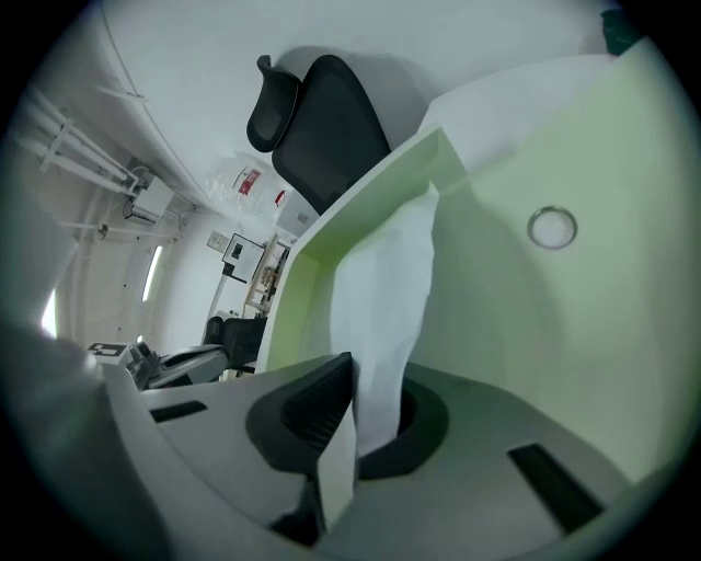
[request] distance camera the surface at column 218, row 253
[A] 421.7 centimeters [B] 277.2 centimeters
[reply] A
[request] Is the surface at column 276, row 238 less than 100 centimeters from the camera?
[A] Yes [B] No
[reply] B
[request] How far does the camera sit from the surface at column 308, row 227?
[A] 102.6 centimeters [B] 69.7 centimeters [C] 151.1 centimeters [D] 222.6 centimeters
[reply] A
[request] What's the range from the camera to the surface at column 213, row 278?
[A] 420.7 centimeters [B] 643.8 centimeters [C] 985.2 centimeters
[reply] A
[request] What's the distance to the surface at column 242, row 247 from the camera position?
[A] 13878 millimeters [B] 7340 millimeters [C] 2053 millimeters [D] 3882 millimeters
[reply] C
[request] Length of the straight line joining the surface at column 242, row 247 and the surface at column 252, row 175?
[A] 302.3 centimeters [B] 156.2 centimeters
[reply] B
